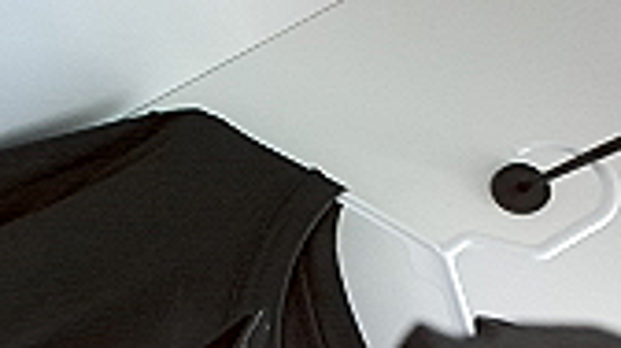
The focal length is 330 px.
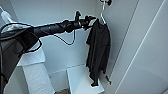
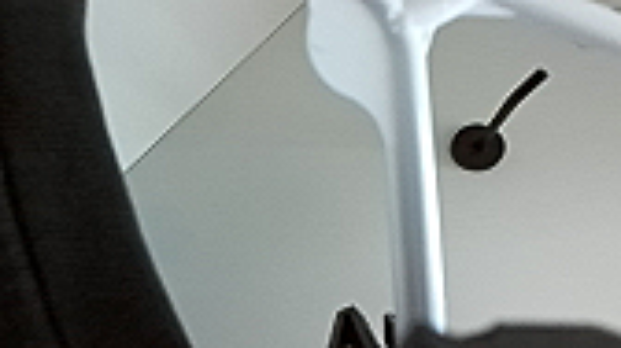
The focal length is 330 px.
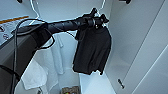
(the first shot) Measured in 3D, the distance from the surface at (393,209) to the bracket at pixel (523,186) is 4 inches.
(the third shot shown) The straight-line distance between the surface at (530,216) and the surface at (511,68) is 5 inches.
